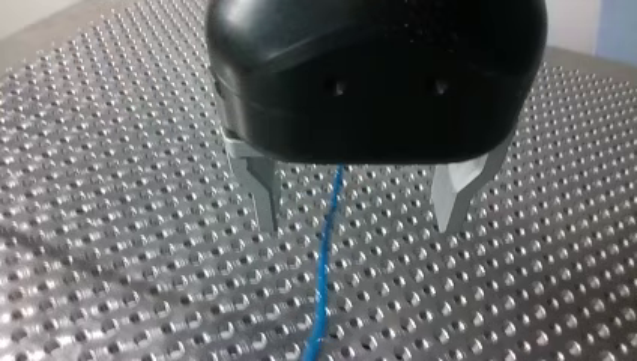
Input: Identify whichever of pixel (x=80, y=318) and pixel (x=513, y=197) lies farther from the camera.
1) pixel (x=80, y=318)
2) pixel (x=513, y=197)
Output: 2
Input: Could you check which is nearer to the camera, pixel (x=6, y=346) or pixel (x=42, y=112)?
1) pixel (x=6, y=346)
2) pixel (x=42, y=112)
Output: 1
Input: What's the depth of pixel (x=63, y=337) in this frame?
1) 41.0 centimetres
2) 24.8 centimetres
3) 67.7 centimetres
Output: 2
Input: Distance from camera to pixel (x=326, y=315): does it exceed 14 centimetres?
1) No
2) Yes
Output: 2
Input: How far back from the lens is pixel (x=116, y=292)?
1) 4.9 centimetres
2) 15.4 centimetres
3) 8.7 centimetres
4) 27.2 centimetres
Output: 4
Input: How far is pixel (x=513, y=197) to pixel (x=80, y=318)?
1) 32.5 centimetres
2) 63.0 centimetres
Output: 1
